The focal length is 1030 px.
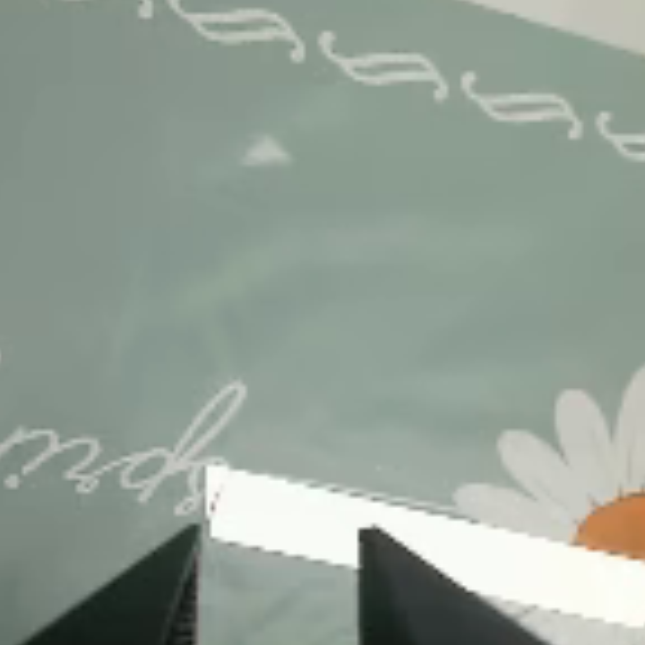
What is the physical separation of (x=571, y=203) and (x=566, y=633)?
15.6 cm

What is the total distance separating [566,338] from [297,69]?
0.112 meters

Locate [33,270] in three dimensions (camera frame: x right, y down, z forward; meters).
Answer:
(-0.075, -0.014, 0.265)

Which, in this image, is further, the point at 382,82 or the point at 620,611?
the point at 620,611

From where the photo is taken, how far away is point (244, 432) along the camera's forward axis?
0.301 metres

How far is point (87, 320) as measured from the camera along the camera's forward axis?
276 mm

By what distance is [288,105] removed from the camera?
0.255 m

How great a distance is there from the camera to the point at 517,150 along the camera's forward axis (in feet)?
0.885

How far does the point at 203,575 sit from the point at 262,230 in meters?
0.118

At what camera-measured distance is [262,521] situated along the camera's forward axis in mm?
315

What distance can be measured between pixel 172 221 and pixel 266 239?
25 millimetres

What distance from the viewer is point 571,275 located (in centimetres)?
29.0

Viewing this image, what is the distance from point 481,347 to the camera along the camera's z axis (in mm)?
297

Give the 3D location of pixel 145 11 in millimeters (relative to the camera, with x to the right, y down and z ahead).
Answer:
(-41, -72, 239)

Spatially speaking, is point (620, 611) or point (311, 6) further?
point (620, 611)

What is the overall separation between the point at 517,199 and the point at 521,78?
32 mm

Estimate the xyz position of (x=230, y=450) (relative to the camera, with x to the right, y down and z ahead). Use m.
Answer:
(-0.027, 0.038, 0.303)

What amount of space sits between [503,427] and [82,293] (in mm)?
132

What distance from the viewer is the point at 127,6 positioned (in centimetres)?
23.8

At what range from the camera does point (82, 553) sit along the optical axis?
1.033 feet
